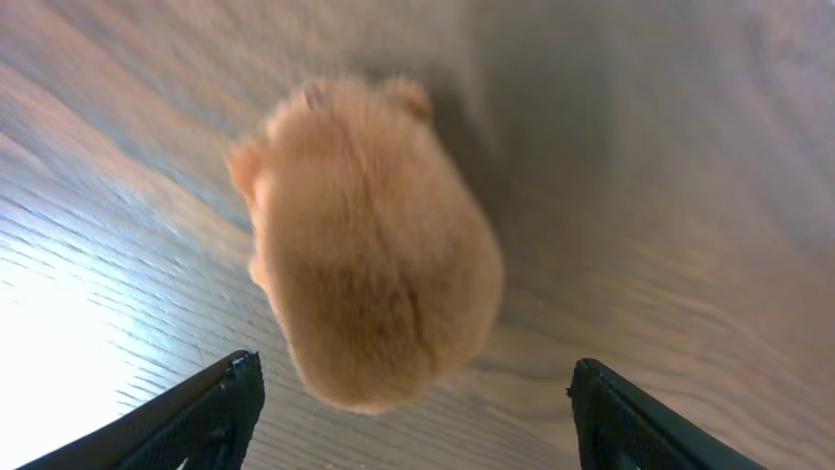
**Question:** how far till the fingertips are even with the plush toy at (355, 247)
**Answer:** about 4.1 cm

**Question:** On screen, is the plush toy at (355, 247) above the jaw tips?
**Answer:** yes

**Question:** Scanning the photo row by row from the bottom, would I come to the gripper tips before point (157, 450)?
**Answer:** no

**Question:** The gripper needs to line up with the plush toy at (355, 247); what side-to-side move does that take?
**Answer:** 1.7 cm left

